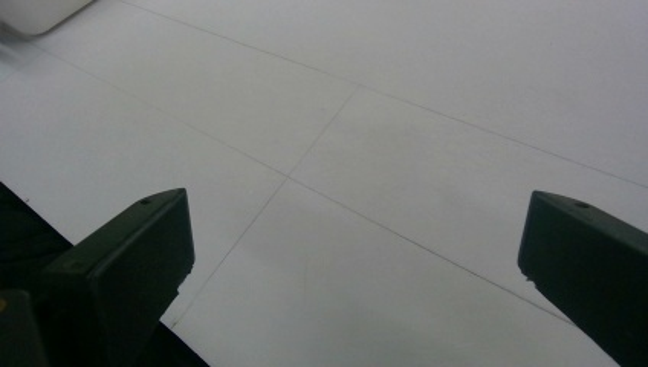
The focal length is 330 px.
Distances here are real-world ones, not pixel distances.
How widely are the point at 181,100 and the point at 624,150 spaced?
0.305 metres

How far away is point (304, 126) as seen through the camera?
23.6 cm

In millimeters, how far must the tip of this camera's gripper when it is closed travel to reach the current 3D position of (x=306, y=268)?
85

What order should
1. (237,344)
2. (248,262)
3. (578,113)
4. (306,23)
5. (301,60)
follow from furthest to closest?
(306,23)
(301,60)
(578,113)
(248,262)
(237,344)

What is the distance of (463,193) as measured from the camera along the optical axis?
0.195m

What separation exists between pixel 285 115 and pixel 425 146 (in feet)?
0.335

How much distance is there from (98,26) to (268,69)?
8.12 inches

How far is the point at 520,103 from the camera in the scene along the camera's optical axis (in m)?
0.222

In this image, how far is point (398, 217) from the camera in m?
0.192

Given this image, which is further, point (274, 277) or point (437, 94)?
point (437, 94)

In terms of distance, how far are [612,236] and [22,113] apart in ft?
1.271

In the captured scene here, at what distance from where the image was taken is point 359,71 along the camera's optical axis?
0.257 meters

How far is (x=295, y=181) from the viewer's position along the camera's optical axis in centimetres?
21.4

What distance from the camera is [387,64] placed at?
0.257 m

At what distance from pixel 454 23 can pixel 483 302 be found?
0.220m

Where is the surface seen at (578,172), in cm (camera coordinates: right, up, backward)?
(14.8, 0.6, -19.2)

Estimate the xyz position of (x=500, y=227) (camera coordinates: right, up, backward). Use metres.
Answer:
(0.097, -0.024, -0.182)

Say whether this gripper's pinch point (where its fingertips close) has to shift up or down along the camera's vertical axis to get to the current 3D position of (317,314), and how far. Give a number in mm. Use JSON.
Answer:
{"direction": "down", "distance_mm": 61}

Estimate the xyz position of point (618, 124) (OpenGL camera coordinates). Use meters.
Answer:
(0.182, 0.036, -0.204)

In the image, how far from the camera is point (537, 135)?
8.19 inches

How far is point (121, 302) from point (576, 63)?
29.7 centimetres

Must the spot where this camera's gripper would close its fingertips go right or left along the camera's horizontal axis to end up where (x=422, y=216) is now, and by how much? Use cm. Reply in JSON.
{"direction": "right", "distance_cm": 4.8}

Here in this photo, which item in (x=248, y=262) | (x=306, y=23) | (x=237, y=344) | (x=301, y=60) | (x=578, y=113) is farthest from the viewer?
(x=306, y=23)

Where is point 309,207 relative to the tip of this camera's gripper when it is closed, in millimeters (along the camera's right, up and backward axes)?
(-17, -8, -91)

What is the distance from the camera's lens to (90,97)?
282mm

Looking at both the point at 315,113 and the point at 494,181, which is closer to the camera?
the point at 494,181

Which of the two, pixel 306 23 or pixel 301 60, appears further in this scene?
pixel 306 23
